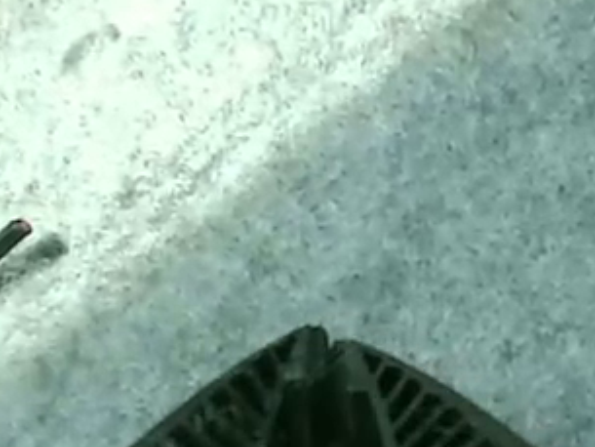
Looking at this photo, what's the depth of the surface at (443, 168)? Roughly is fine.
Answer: ~154 mm
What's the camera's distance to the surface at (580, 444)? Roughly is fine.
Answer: ~138 mm
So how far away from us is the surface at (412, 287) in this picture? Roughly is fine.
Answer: ~151 mm
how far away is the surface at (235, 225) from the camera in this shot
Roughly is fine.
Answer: ~164 mm
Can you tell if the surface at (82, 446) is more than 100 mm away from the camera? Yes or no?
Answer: Yes
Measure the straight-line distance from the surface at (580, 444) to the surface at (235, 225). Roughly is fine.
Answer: ~71 mm
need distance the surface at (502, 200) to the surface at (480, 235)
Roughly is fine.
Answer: ~7 mm
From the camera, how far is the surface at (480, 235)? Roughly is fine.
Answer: ~150 mm
